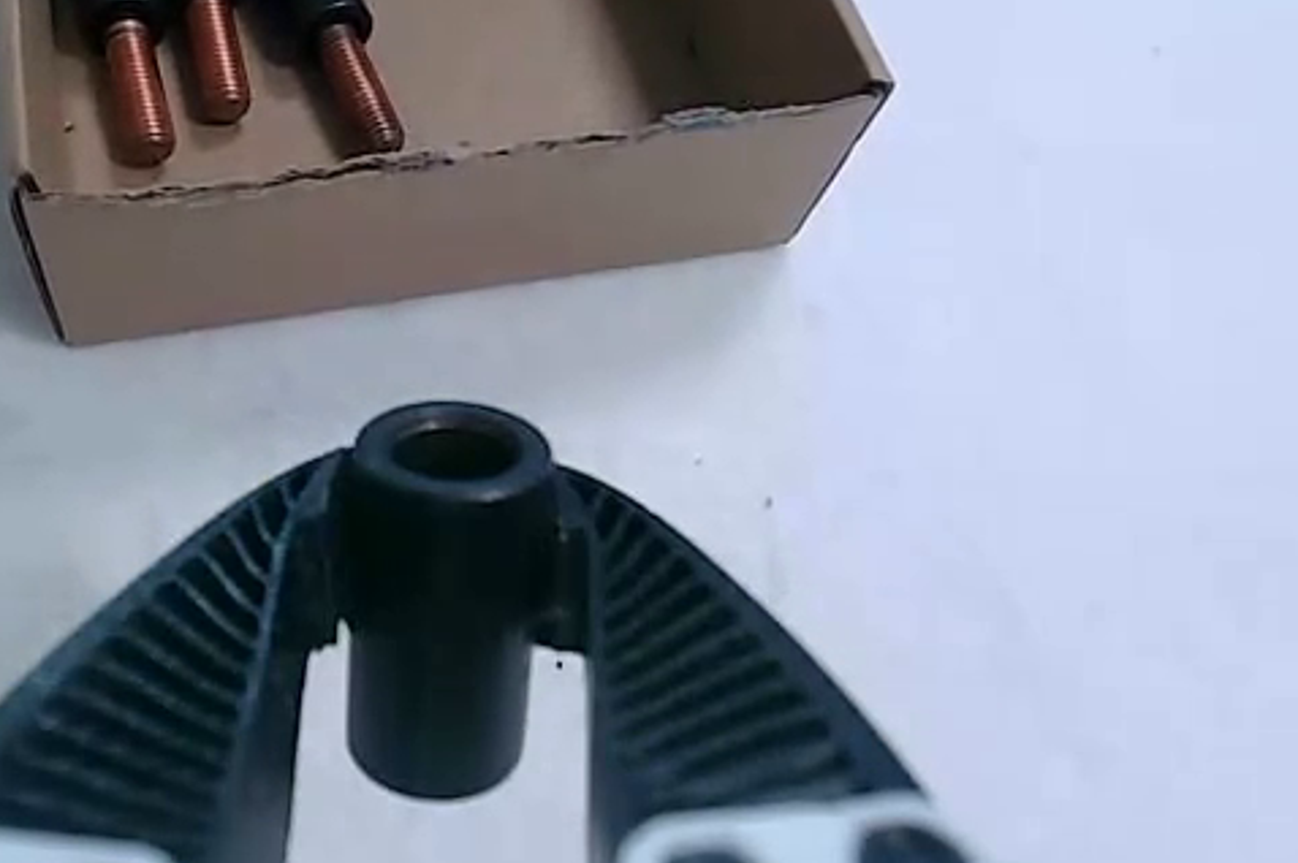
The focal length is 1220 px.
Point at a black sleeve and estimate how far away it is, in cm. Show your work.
Location: (452, 625)
Edges: (458, 403), (458, 796)
Apparent size = 796 - 403 = 393 px
True size ≈ 4.2 cm
Depth = focal length * true size / apparent size = 1220 * 4.2 / 393 = 13.0 cm
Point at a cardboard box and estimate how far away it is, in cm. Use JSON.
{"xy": [424, 226], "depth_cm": 21.6}
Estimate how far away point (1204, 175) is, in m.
0.288
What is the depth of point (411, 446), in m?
0.129
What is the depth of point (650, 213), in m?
0.233
